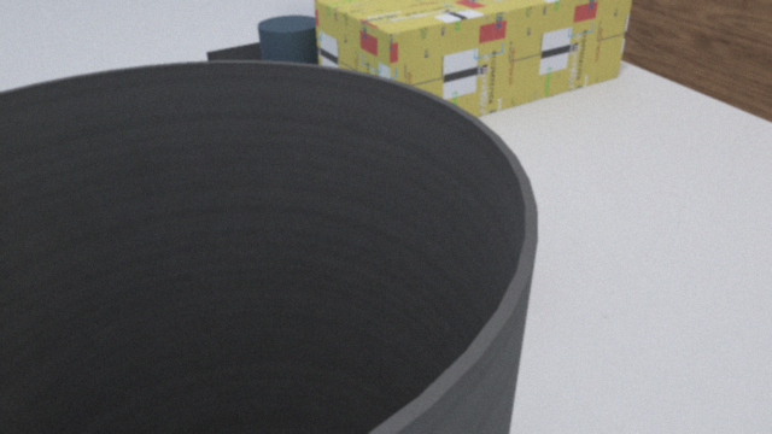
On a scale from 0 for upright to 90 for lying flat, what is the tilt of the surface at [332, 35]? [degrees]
0 deg.
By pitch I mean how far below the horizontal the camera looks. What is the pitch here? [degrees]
32 deg.
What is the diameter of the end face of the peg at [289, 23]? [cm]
4.6 cm.
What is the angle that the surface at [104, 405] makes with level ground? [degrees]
89 deg.
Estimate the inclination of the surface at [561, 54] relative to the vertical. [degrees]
0 deg.
